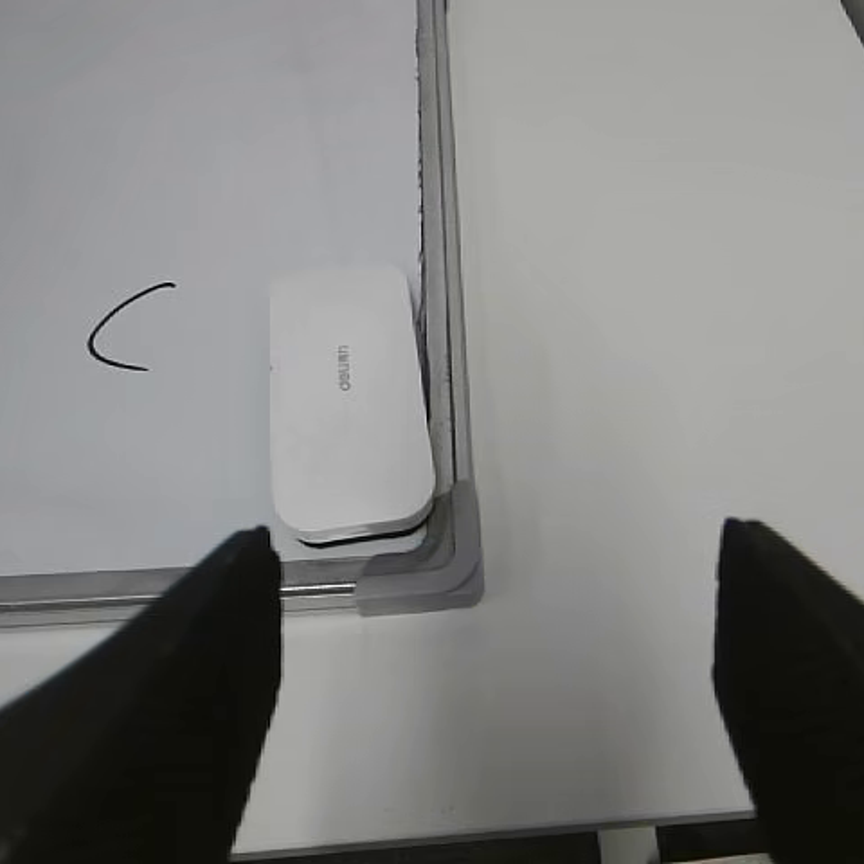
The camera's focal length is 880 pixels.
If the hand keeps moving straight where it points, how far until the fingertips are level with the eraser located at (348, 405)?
22.5 cm
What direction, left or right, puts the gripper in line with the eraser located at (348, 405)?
left
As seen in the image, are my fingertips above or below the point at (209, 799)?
above
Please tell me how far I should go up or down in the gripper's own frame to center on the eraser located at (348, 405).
down by 7.6 cm
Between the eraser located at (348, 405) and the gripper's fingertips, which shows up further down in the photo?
the gripper's fingertips
